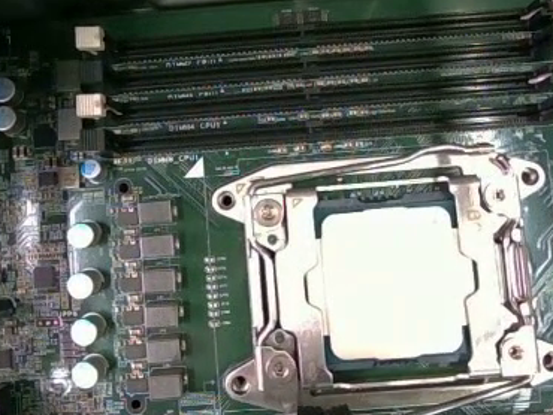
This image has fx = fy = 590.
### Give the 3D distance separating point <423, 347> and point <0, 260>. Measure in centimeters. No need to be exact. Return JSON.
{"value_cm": 13}

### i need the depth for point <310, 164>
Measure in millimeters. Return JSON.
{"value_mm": 184}

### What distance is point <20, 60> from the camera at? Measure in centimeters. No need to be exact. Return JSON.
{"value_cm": 18}

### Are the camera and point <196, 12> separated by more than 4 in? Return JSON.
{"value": true}

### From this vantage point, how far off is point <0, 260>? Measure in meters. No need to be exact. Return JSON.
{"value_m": 0.18}

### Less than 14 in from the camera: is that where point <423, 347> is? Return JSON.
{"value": true}

